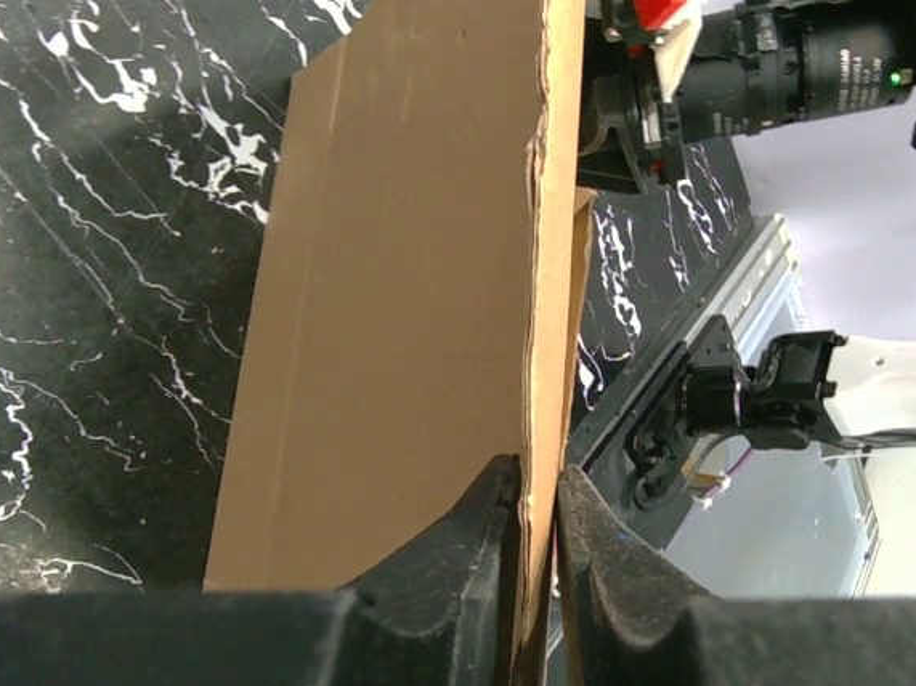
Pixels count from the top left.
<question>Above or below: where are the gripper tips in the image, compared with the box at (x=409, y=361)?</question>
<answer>The gripper tips appear below the box at (x=409, y=361) in the image.</answer>
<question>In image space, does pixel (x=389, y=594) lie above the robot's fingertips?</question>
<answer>No.</answer>
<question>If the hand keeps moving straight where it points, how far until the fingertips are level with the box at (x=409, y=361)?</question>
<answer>In the gripper's forward direction, the gap from the tips to the box at (x=409, y=361) measures 0.052 meters.</answer>
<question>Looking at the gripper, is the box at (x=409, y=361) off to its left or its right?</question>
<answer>From the hand's current position, the box at (x=409, y=361) is to the left.</answer>
